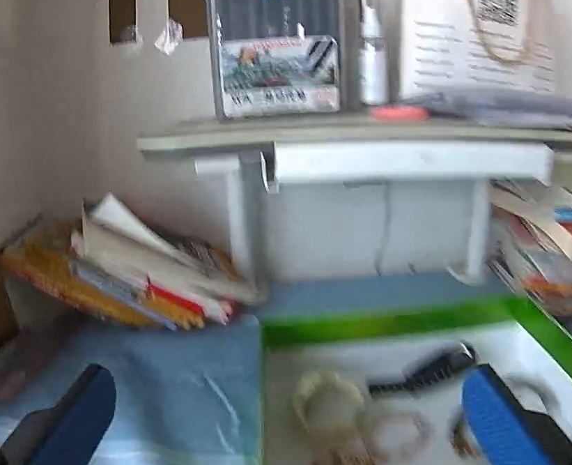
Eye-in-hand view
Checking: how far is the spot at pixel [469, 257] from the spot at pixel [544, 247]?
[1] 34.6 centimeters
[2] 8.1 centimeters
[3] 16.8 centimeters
[3] 16.8 centimeters
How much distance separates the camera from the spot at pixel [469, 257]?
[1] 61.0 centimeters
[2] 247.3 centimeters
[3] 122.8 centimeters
[1] 61.0 centimeters
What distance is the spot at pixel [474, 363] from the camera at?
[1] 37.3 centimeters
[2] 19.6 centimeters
[1] 37.3 centimeters
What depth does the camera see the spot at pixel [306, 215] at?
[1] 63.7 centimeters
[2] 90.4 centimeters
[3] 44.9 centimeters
[1] 63.7 centimeters
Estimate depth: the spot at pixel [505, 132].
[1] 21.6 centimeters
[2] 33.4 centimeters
[2] 33.4 centimeters
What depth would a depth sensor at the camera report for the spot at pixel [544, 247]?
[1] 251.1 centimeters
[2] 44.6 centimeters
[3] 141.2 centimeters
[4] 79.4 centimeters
[2] 44.6 centimeters
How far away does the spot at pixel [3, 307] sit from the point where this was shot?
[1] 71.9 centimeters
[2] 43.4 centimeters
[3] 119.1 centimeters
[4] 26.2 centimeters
[2] 43.4 centimeters
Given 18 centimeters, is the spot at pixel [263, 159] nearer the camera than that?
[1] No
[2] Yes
[1] No
